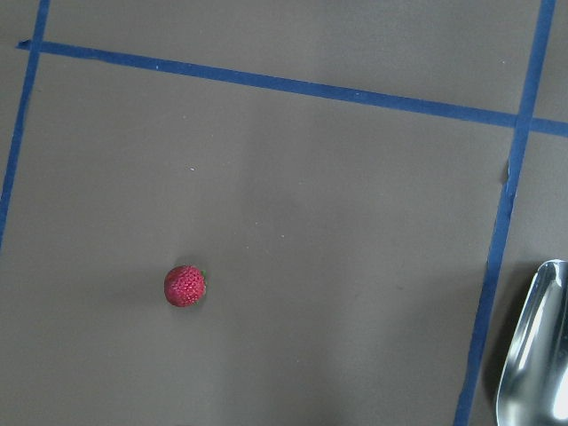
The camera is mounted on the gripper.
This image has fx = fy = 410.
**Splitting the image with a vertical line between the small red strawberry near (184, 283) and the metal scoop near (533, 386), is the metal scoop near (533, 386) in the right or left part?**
right

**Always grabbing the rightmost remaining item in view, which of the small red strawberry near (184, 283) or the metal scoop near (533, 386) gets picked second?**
the small red strawberry

